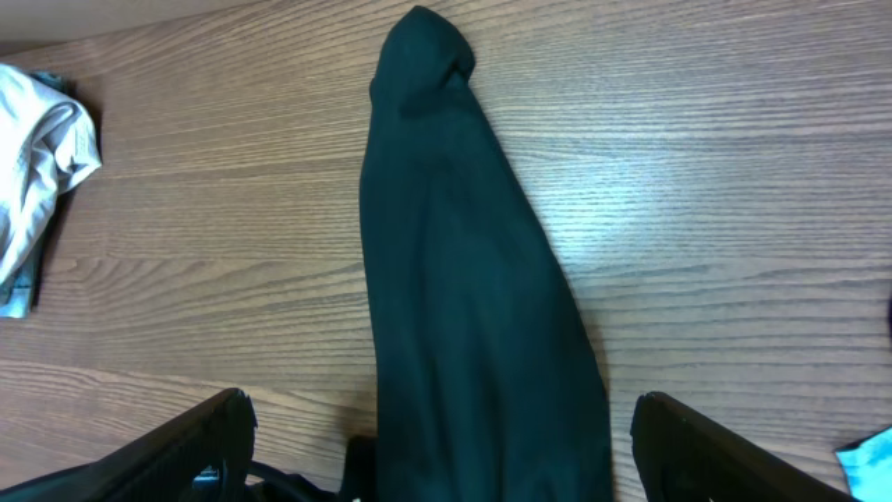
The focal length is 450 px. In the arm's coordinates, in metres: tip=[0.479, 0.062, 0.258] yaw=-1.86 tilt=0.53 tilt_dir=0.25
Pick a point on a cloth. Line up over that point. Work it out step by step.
Cloth: pixel (866, 458)
Going straight down, the gripper lands at: (542, 303)
Offset right in the picture: about 0.199 m
Offset up in the picture: about -0.090 m
Picture right, in the arm's axes = (cos(yaw), sin(yaw)) = (cos(-1.86), sin(-1.86)) = (-0.285, -0.958)
Picture up, in the arm's axes = (-sin(yaw), cos(yaw)) = (0.958, -0.285)
Move = offset right * picture right + offset up * picture up = 0.199 * (-0.285, -0.958) + (-0.090) * (0.958, -0.285) = (-0.143, -0.165) m
Target = tip + move = (0.479, 0.062) + (-0.143, -0.165) = (0.336, -0.103) m
Distance to move = sqrt((-0.143)^2 + (-0.165)^2) = 0.218 m
Lined up before the move (within 0.02 m)? 0.218 >= 0.02, so no
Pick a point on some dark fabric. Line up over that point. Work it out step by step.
Dark fabric: pixel (494, 430)
Going straight down, the gripper lands at: (542, 303)
Offset right in the picture: about -0.036 m
Offset up in the picture: about -0.098 m
Picture right, in the arm's axes = (cos(yaw), sin(yaw)) = (cos(-1.86), sin(-1.86)) = (-0.285, -0.958)
Picture up, in the arm's axes = (-sin(yaw), cos(yaw)) = (0.958, -0.285)
Move = offset right * picture right + offset up * picture up = -0.036 * (-0.285, -0.958) + (-0.098) * (0.958, -0.285) = (-0.084, 0.062) m
Target = tip + move = (0.479, 0.062) + (-0.084, 0.062) = (0.395, 0.124) m
Distance to move = sqrt((-0.084)^2 + 0.062^2) = 0.104 m
Lined up before the move (within 0.02 m)? 0.104 >= 0.02, so no
